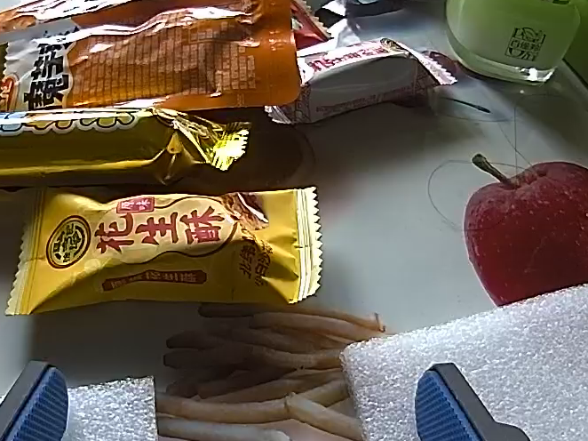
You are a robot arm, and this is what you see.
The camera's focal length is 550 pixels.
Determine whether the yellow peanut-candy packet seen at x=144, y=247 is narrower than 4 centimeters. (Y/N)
Y.
